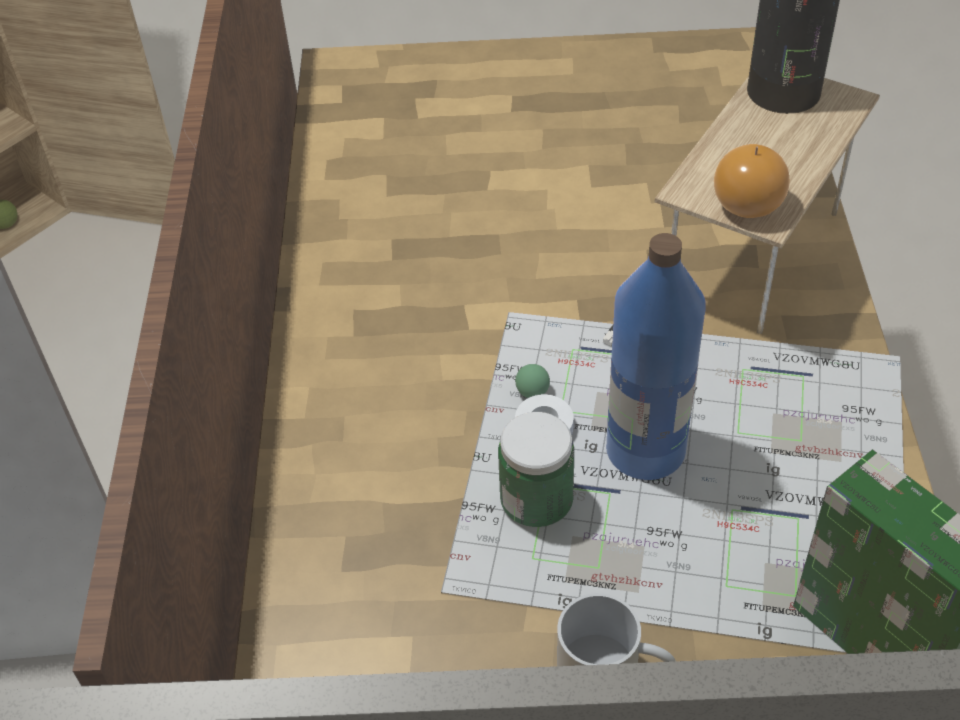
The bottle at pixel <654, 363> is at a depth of 1.25 m.
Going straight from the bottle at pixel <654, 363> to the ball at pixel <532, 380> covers 0.23 m.
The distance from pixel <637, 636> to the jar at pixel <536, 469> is 0.20 m.
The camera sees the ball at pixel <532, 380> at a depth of 1.44 m.
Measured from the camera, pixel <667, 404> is 1.29 m away.
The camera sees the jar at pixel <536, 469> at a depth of 1.28 m.
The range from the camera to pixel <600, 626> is 1.26 m.
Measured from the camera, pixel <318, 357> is 1.53 m away.
